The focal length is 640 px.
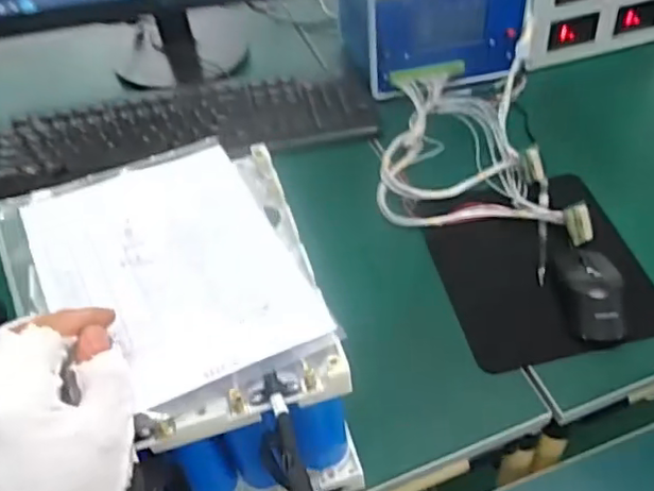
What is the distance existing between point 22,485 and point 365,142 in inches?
20.11

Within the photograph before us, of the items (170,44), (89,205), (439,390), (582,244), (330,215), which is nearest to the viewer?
(89,205)

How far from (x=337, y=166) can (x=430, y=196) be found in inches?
4.25

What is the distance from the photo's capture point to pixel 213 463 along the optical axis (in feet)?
1.514

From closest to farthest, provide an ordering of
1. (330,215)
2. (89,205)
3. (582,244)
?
(89,205), (582,244), (330,215)

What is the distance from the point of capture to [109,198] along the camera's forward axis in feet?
1.616

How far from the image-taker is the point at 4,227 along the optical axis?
0.476 meters

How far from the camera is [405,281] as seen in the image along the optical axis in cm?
64.6

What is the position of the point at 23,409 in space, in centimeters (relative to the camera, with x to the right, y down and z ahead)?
(-14.0, 7.9, 31.9)

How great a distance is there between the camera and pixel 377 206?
69.4cm

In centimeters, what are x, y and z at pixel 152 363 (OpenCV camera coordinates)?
(-9.6, 6.9, 37.6)

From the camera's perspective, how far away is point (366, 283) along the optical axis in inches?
25.76

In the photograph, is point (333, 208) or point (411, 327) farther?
point (333, 208)

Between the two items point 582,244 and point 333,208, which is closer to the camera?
point 582,244

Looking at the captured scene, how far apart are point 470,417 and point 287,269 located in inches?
8.96

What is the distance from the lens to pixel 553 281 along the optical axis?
599 mm

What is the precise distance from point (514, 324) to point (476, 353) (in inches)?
1.76

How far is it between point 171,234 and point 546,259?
1.186 ft

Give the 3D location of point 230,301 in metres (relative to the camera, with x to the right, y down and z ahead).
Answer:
(-0.057, 0.037, 0.412)

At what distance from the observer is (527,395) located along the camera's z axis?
1.733 ft

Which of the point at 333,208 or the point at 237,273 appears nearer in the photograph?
the point at 237,273

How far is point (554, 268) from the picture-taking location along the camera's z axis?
1.993 ft

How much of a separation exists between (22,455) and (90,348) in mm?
59
